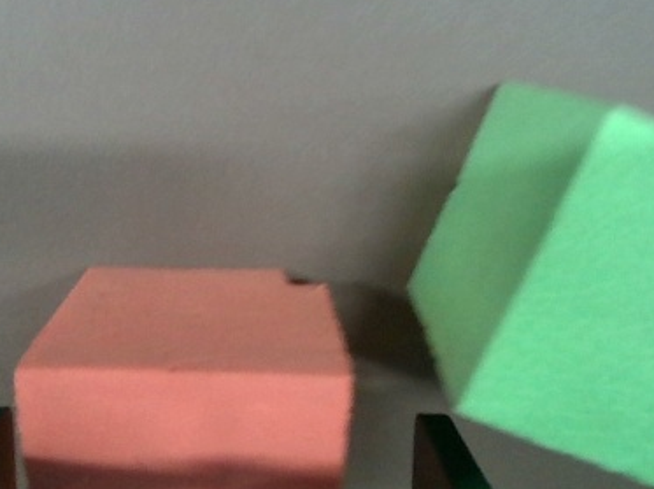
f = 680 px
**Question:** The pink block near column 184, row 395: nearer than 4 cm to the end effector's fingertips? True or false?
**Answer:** false

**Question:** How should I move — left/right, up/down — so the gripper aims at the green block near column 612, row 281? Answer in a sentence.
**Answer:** I'd say 6.8 cm right and 5.2 cm up.

